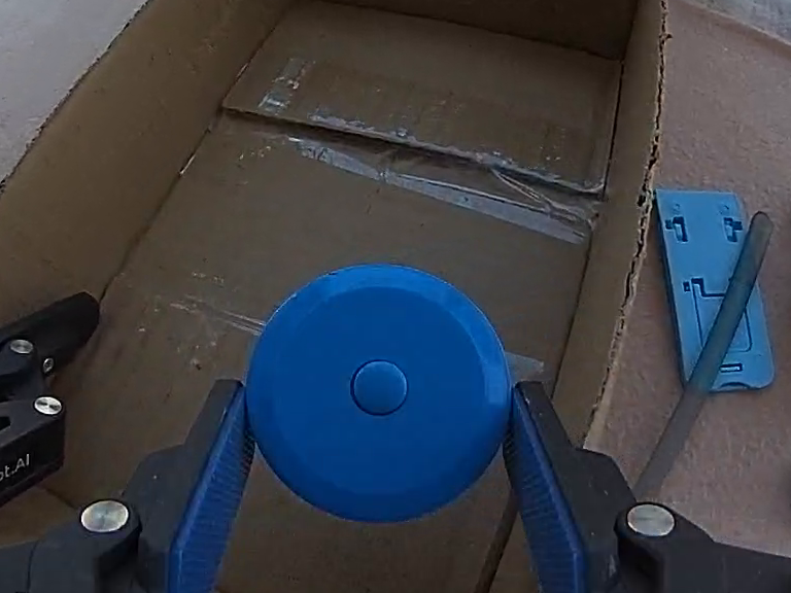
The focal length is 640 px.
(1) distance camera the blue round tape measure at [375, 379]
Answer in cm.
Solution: Depth: 11 centimetres.
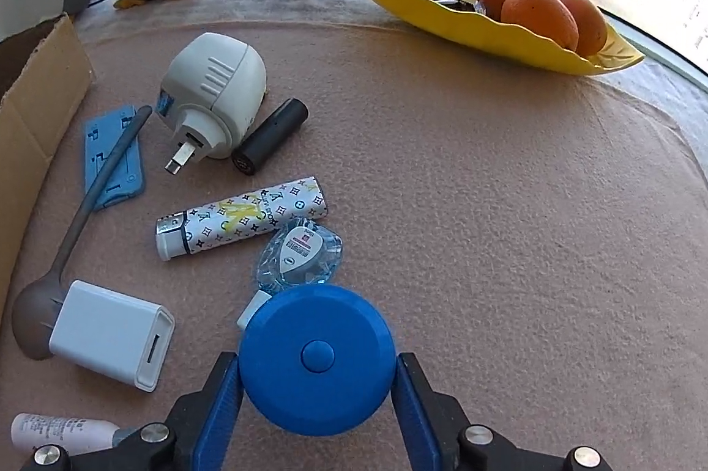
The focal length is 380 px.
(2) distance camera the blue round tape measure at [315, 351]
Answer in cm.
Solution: Depth: 11 centimetres.
